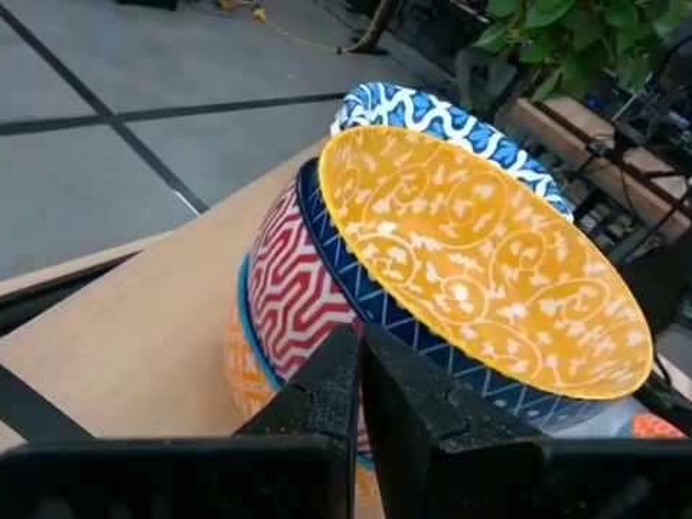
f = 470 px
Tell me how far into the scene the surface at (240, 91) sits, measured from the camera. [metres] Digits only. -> 2.49
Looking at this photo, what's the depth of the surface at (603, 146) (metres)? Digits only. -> 2.43
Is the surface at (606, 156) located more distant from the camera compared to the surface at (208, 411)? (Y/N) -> Y
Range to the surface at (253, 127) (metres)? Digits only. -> 2.28
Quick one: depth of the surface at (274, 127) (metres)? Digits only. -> 2.38
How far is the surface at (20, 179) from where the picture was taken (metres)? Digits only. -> 1.41
